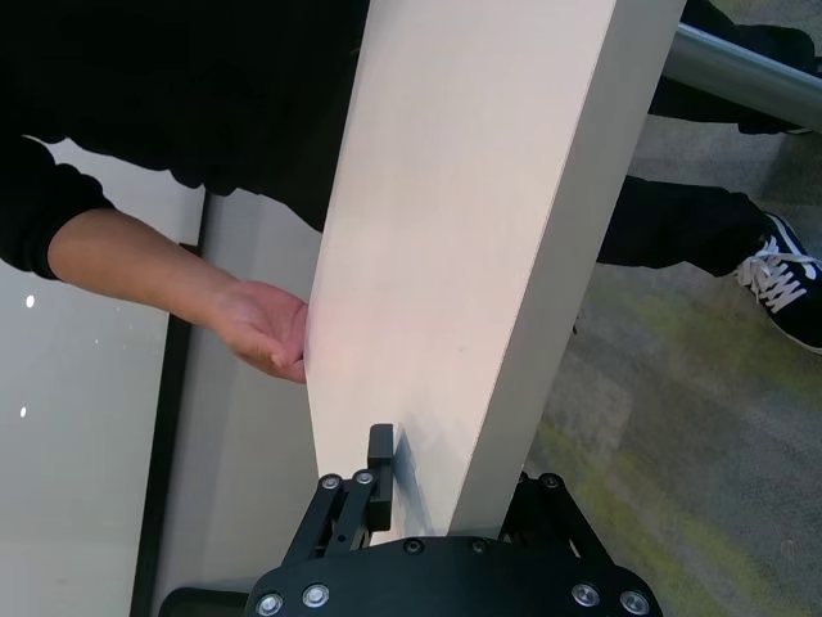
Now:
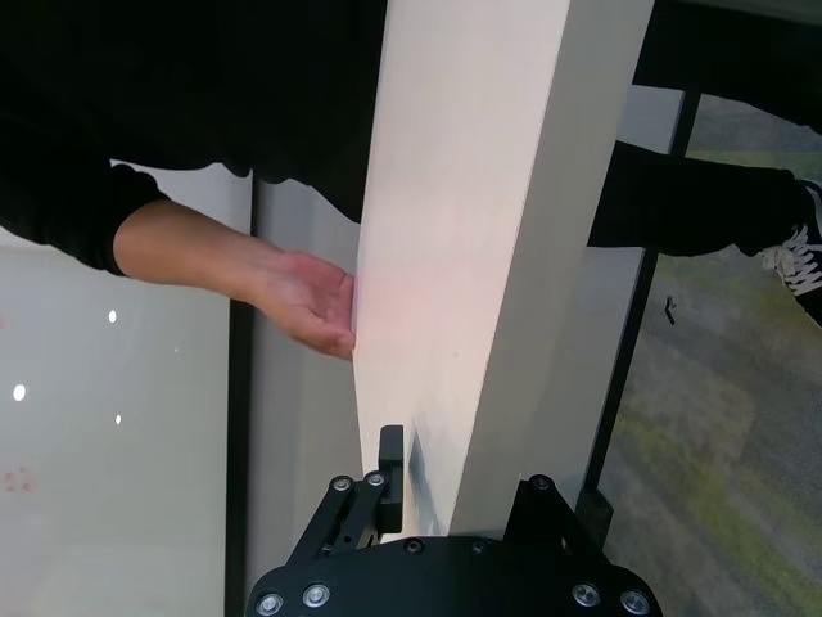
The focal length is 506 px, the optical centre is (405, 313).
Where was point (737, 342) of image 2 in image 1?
[623, 348]
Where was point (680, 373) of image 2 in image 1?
[578, 376]
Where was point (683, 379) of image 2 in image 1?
[580, 381]
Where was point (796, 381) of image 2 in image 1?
[663, 379]
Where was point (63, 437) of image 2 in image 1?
out of view
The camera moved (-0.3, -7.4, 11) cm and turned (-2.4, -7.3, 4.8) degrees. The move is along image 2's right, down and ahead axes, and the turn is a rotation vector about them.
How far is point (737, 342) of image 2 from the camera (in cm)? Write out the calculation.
Match in image 1: (623, 348)
Lens distortion: small
Corrected for the turn = (623, 348) rotated by (2.4, 7.3, -4.8) degrees = (705, 306)
Parallax in y = 306 − 342 = -36 px
Pixels from centre = 306 − 313 = -7 px
Depth = (focal length × move down − pixels from centre × move ahead) / parallax = (506 × (-7.4) − (-7) × 11) / (-36) = (-3744.4 − (-77)) / (-36) = -3667.4 / (-36) = 101.9 cm
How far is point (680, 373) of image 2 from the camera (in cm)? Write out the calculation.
Match in image 1: (578, 376)
Lens distortion: small
Corrected for the turn = (578, 376) rotated by (2.4, 7.3, -4.8) degrees = (657, 339)
Parallax in y = 339 − 373 = -34 px
Pixels from centre = 339 − 313 = 26 px
Depth = (focal length × move down − pixels from centre × move ahead) / parallax = (506 × (-7.4) − 26 × 11) / (-34) = (-3744.4 − 286) / (-34) = -4030.4 / (-34) = 118.5 cm
